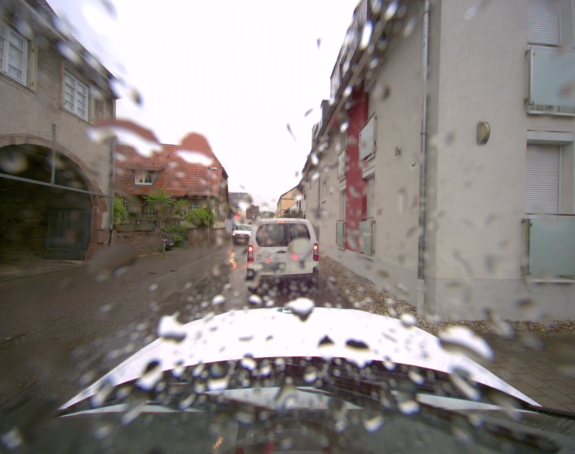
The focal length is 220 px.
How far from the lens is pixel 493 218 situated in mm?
3772

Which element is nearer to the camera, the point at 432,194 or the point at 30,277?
the point at 432,194

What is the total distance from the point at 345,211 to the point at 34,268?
10.6m

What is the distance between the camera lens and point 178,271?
734 cm

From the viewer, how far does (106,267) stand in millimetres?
7716

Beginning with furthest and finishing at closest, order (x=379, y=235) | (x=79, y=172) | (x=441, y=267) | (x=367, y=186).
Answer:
(x=79, y=172) → (x=367, y=186) → (x=379, y=235) → (x=441, y=267)

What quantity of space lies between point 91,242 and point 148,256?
249cm

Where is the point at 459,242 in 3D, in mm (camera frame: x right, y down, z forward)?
(2891, 284, 3711)

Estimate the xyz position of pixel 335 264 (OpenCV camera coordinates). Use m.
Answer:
(1.82, 1.55, 8.84)

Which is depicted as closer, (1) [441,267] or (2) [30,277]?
(1) [441,267]

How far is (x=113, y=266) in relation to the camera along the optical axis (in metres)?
7.78

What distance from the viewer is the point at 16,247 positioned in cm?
809

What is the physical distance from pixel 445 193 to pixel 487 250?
124cm

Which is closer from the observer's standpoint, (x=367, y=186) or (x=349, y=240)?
(x=367, y=186)

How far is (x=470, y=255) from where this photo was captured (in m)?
3.72

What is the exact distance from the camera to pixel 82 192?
8.21 meters

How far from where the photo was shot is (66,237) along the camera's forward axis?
815cm

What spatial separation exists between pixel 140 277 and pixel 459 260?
25.6 feet

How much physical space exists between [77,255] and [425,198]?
11507 millimetres

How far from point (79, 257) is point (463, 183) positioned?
1212 cm

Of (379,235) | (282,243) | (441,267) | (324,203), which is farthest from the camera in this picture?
(324,203)

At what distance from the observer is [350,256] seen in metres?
7.80

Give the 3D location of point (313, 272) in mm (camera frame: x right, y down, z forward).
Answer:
(517, 1088, 5098)
